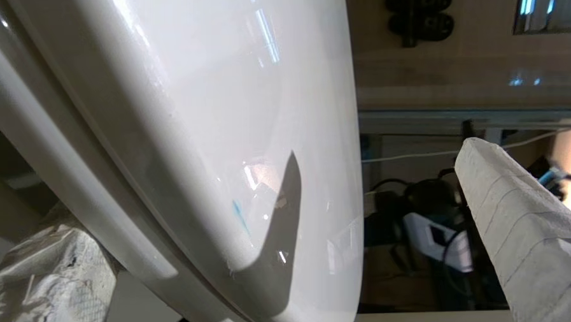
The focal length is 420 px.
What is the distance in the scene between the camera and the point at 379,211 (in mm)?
622

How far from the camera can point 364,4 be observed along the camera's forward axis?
1438mm

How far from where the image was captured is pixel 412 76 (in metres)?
1.47

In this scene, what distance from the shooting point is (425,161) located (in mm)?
1191

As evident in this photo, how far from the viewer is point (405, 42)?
56.63 inches

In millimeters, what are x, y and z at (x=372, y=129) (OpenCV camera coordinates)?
(244, -87, 1197)

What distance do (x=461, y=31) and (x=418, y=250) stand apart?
1.03 meters

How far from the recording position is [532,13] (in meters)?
1.34

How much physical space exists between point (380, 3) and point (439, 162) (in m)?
0.59

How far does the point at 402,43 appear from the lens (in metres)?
1.45

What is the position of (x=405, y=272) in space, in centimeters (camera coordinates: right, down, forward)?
(17.8, 16.6, 61.6)

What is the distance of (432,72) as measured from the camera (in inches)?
56.98

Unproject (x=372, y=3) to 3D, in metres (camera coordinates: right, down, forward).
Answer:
(0.291, -0.527, 1.433)

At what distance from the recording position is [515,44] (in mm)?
1367

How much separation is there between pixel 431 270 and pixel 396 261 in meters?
0.06

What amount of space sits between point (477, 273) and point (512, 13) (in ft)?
3.45
